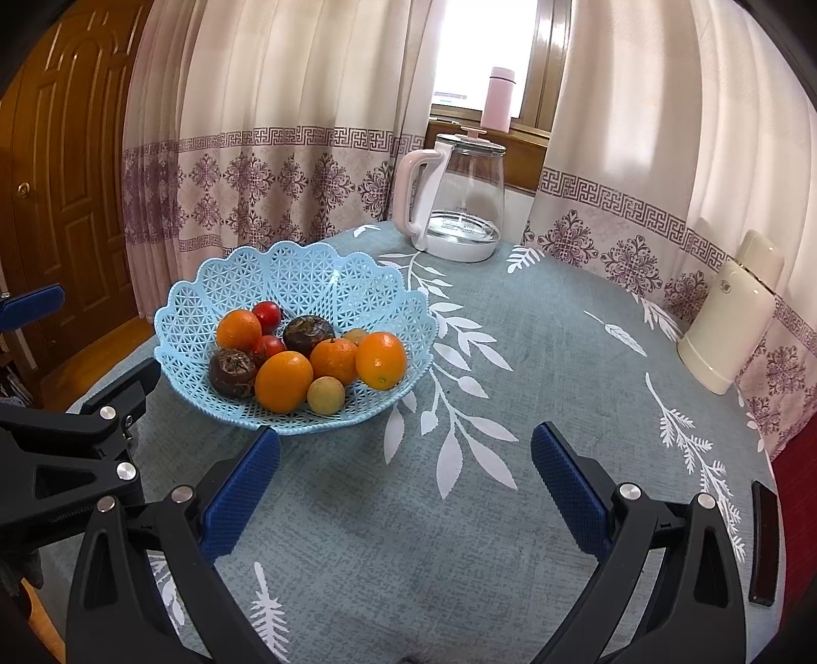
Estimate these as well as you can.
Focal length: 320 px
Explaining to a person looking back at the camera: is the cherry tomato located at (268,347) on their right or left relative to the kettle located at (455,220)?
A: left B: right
B
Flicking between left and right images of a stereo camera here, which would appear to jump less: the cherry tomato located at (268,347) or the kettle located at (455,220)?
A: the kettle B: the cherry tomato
A
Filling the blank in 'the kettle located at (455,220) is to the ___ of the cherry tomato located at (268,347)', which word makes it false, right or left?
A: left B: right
A
